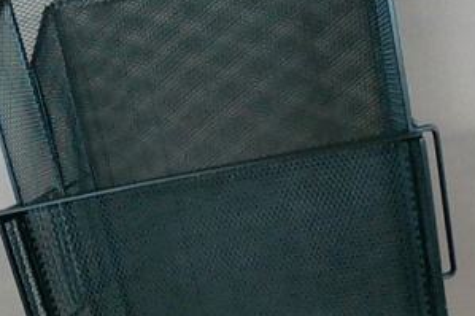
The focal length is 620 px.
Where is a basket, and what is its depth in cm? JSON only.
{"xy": [221, 234], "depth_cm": 50.4}
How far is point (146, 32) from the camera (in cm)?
47.3
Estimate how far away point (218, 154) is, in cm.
49.0
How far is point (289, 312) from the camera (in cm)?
51.4
